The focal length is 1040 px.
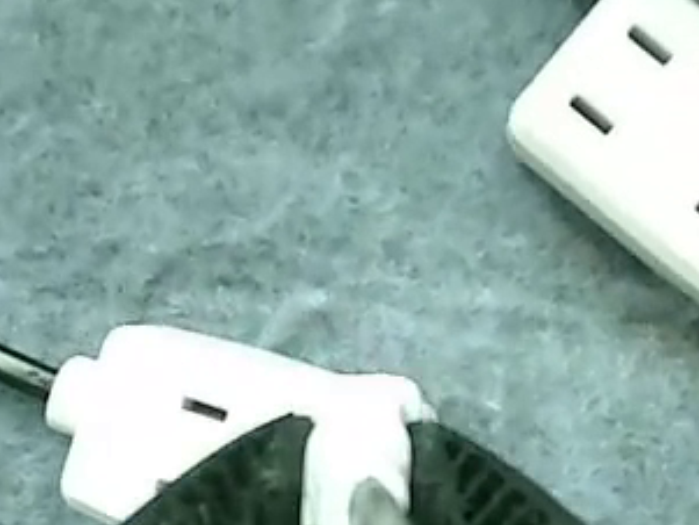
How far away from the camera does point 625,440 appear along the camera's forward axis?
15.5cm

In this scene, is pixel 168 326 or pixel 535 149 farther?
pixel 168 326

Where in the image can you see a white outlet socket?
(207,403)

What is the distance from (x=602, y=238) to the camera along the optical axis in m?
0.159

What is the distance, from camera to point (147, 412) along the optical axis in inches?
6.15

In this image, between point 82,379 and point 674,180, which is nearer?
point 674,180

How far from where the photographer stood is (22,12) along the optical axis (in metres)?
0.183

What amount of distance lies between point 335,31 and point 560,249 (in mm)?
51

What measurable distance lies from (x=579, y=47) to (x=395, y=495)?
65mm

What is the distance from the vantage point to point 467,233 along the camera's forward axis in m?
0.164

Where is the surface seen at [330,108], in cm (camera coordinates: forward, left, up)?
(17.0, 0.3, 2.5)

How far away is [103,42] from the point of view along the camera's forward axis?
179mm

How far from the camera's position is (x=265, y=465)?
0.377 ft

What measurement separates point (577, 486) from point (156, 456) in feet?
0.205

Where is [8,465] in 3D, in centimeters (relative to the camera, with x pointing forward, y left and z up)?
(17.7, 5.6, -3.3)

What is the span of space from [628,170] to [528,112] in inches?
0.62

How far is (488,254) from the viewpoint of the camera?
0.533ft

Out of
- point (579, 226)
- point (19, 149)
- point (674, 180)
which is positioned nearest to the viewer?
point (674, 180)
